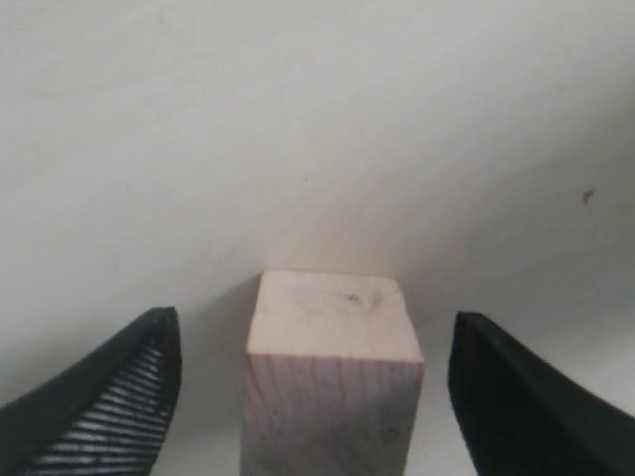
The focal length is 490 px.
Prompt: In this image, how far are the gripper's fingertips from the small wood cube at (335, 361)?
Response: 1.5 centimeters away.

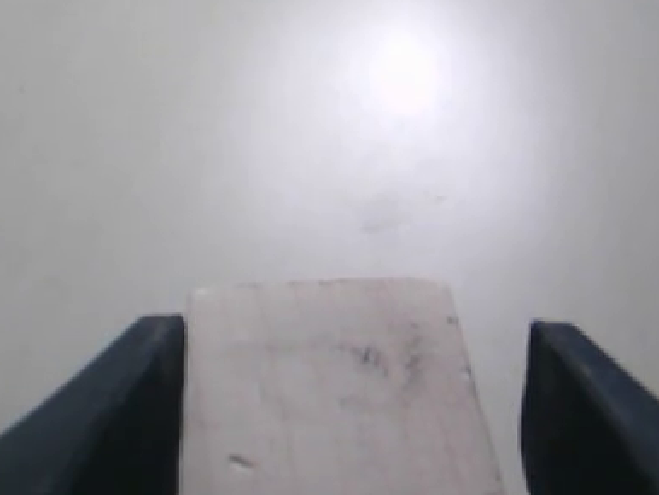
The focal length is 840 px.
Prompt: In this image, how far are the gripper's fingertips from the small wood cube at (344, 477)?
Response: 2.1 centimeters away.

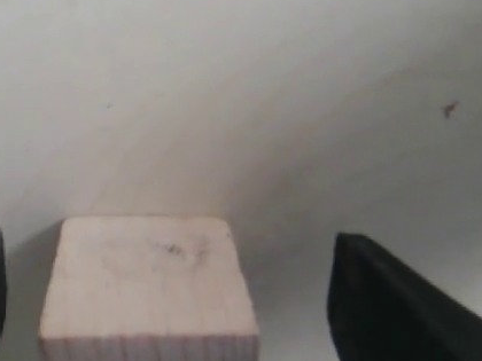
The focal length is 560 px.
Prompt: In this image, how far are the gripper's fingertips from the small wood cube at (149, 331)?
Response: 2.2 centimeters away.

